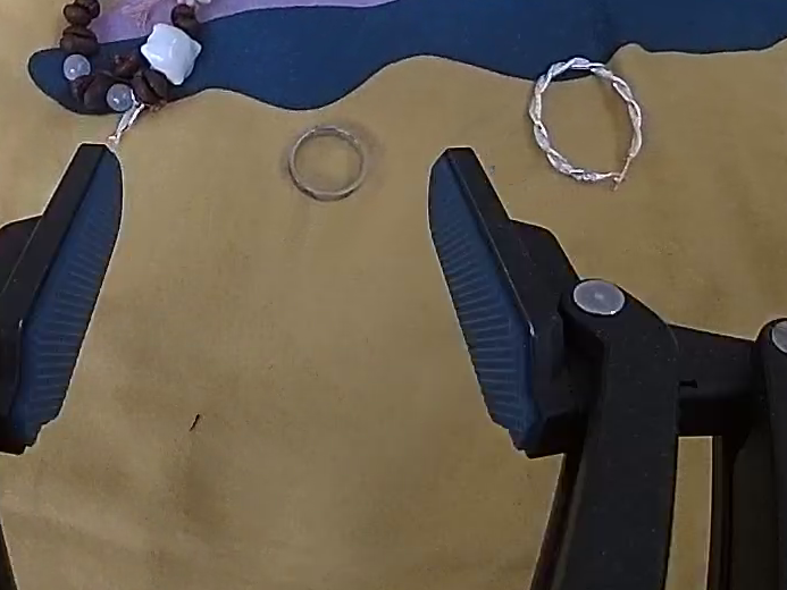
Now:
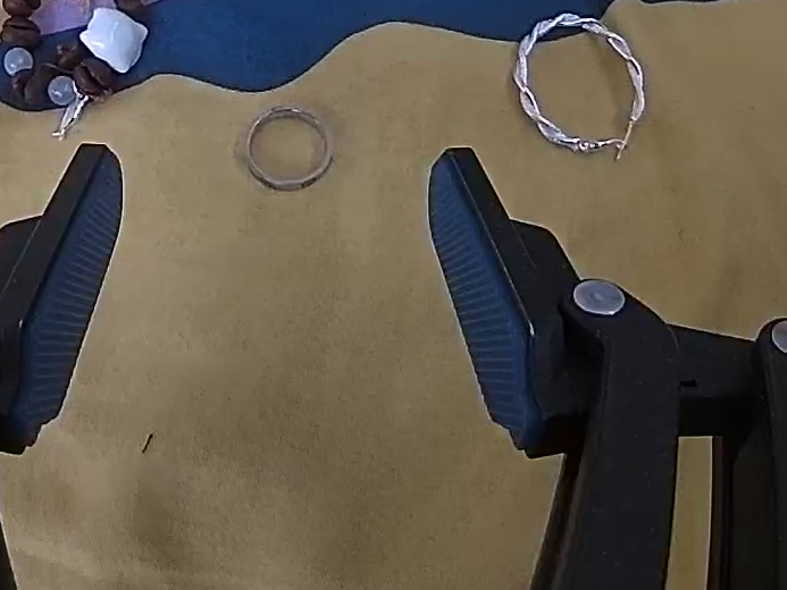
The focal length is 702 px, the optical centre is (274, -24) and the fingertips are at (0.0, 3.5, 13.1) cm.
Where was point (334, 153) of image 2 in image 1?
[369, 169]
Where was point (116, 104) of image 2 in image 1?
[170, 114]
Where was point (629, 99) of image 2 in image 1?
[629, 138]
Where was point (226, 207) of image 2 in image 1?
[271, 213]
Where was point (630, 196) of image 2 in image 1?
[625, 221]
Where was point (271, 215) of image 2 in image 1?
[312, 222]
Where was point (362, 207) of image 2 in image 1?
[394, 219]
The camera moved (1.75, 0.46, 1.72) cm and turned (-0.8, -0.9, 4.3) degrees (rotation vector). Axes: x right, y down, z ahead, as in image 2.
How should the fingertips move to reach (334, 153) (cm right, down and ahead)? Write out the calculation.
Same point in image 1: (369, 169)
Lens distortion: small
Corrected for the turn = (369, 169) rotated by (0.8, 0.9, -4.3) degrees = (394, 151)
Shift in x = 394 - 334 = 60 px
Pixels from centre = 394 - 274 = 120 px
Depth = (focal length × move right - pixels from centre × move ahead) / shift = (702 × 1.75 - 120 × 1.72) / 60 = (1228.5 - 206.4) / 60 = 1022.1 / 60 = 17.0 cm
Right of the camera = (x - centre x) × depth / focal length = (334 - 274) × 17.0 / 702 = 1.5 cm
Down from the camera = (y - centre y) × depth / focal length = (153 - (-24)) × 17.0 / 702 = 4.3 cm
Offset = (right, down, depth) - fingertips = (1.5, 4.3, 17.0) - (0.0, 3.5, 13.1) = (1.5, 0.8, 3.9) cm
If I closed now, would that point be between the fingertips? no
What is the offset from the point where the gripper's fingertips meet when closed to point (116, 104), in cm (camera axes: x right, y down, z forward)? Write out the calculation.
Same point in image 1: (170, 114)
Lens distortion: small
Corrected for the turn = (170, 114) rotated by (0.8, 0.9, -4.3) degrees = (192, 111)
Shift in x = 192 - 116 = 76 px
Pixels from centre = 192 - 274 = -82 px
Depth = (focal length × move right - pixels from centre × move ahead) / shift = (702 × 1.75 - (-82) × 1.72) / 76 = (1228.5 - (-141.04)) / 76 = 1369.54 / 76 = 18.0 cm
Right of the camera ≈ -4.2 cm
Down from the camera ≈ 3.4 cm
Offset = (right, down, depth) - fingertips = (-4.2, 3.4, 18.0) - (0.0, 3.5, 13.1) = (-4.2, -0.1, 4.9) cm
If I closed now, would that point be between the fingertips? no
